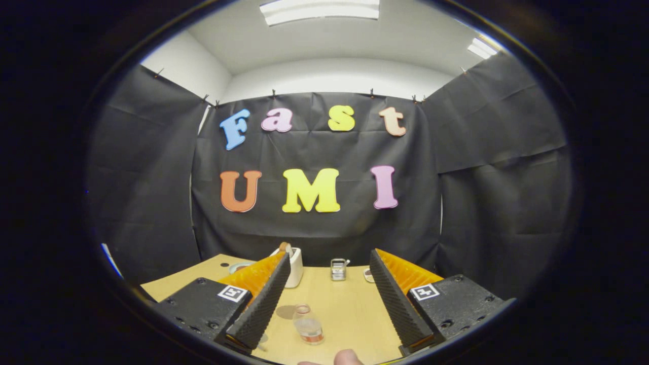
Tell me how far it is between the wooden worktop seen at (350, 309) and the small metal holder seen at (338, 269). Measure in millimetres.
approx 269 mm
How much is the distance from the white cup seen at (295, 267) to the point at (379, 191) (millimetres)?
Roughly 687 mm.
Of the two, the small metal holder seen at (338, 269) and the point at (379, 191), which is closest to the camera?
Going with the small metal holder seen at (338, 269).
